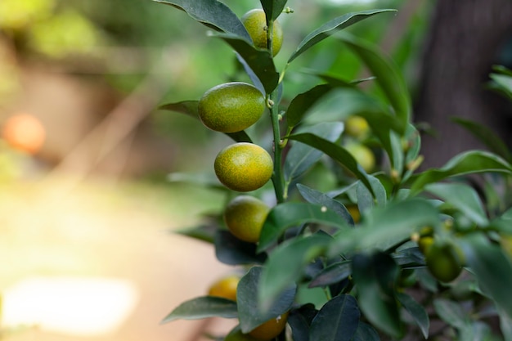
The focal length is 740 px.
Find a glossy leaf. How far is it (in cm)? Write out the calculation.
Pixel: (332, 29)
Edges: (288, 59), (395, 10)
Apparent size = √((395 − 288)² + (59 − 10)²) = 118 px
Actual size ≈ 5.8 cm
Depth = focal length × actual size ÷ apparent size = 740 × 5.8 ÷ 118 = 36.4 cm
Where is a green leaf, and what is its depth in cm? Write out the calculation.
Pixel: (386, 226)
Edges: (329, 249), (434, 207)
Apparent size = √((434 − 329)² + (249 − 207)²) = 113 px
Actual size ≈ 4.3 cm
Depth = focal length × actual size ÷ apparent size = 740 × 4.3 ÷ 113 = 28.2 cm
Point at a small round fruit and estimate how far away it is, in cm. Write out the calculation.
Pixel: (231, 107)
Edges: (198, 113), (264, 100)
Apparent size = √((264 − 198)² + (113 − 100)²) = 67 px
Actual size ≈ 3.3 cm
Depth = focal length × actual size ÷ apparent size = 740 × 3.3 ÷ 67 = 36.4 cm
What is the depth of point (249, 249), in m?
0.451
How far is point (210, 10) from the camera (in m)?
0.367
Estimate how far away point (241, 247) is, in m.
0.451
